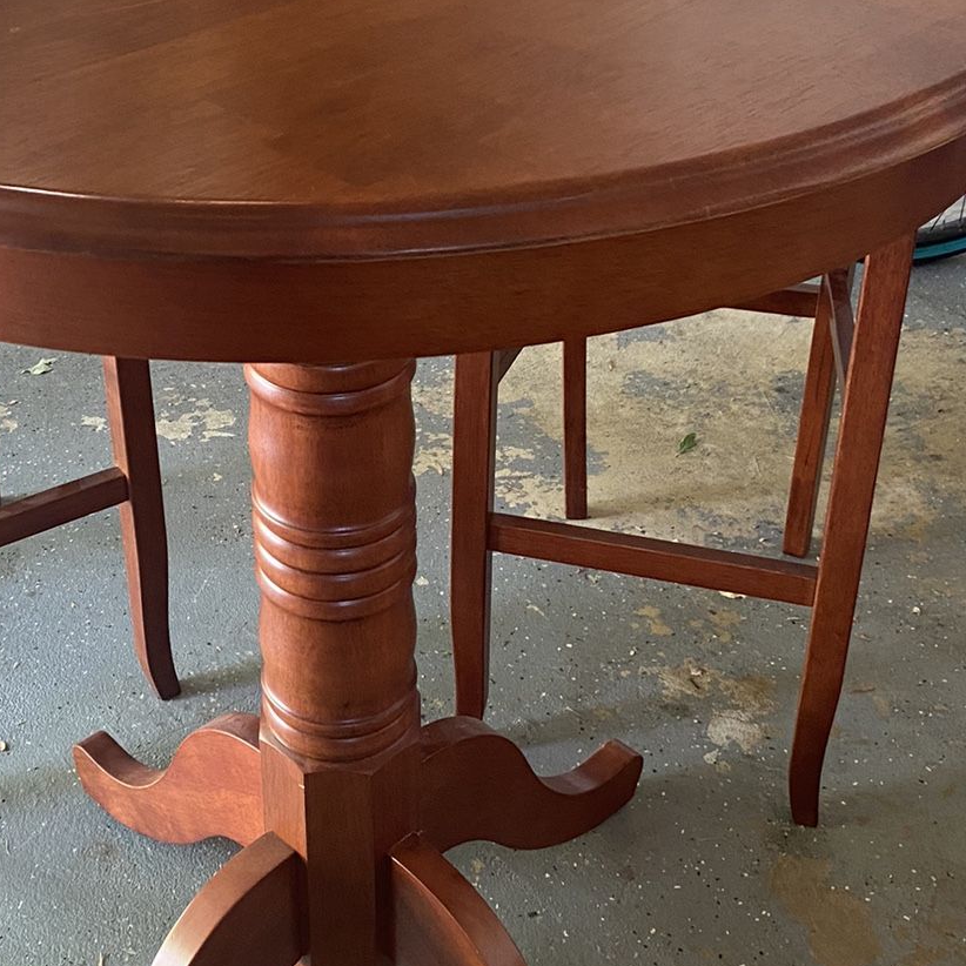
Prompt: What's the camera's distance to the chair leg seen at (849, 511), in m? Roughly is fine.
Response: 1.77 m from the camera.

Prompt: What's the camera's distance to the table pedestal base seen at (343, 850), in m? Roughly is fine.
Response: 1.61 m from the camera.

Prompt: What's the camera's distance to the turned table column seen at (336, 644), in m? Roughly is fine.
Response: 1.57 m from the camera.

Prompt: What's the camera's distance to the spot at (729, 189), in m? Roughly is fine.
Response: 1.16 m from the camera.

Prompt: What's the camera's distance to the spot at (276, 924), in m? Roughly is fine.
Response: 1.62 m from the camera.

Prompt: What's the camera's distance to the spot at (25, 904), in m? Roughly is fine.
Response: 1.84 m from the camera.

